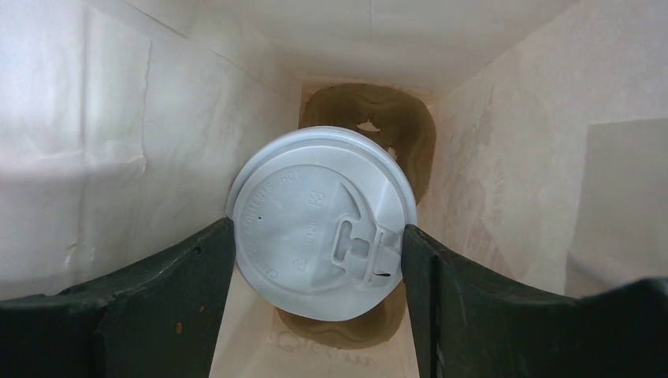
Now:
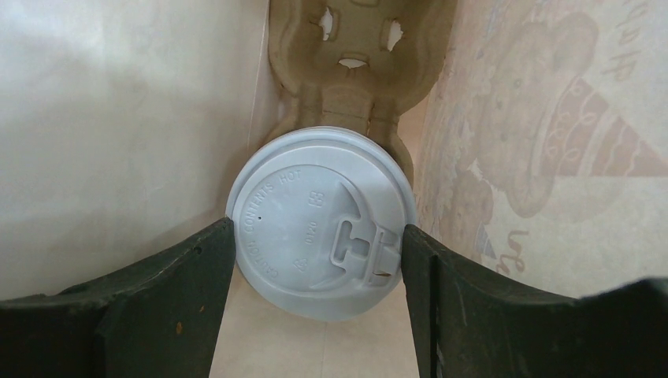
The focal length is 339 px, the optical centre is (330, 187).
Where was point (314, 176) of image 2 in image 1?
moved
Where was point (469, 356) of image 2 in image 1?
on the gripper
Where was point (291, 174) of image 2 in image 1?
moved
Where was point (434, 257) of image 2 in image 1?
on the gripper
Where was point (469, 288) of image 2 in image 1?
on the gripper
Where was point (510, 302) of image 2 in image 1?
on the gripper
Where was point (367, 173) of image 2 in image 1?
moved
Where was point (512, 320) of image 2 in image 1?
on the gripper
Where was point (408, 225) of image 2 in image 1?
on the gripper
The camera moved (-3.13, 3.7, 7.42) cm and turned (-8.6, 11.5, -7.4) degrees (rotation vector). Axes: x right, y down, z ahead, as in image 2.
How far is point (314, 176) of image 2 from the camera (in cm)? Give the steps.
Match in image 1: it moved, so can't triangulate
Depth ≈ 13.9 cm
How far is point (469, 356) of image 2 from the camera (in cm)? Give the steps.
Match in image 1: it moves with the camera, so can't triangulate
Depth ≈ 7.2 cm
